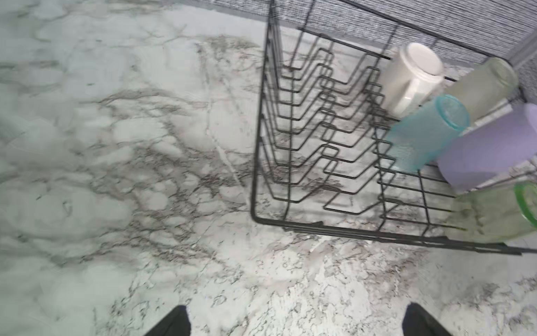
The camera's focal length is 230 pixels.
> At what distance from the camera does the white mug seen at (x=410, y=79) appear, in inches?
Its depth is about 13.5 inches.
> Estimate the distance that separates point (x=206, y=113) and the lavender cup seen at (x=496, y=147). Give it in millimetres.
I get 421 millimetres.
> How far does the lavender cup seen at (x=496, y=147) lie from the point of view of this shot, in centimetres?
30.1 centimetres from the camera.
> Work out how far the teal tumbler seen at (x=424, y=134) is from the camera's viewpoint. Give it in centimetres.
30.6 centimetres.
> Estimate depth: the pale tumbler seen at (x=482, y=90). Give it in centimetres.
The camera is 34.4 centimetres from the pale tumbler seen at (x=482, y=90).
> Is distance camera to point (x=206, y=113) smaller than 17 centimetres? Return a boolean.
False
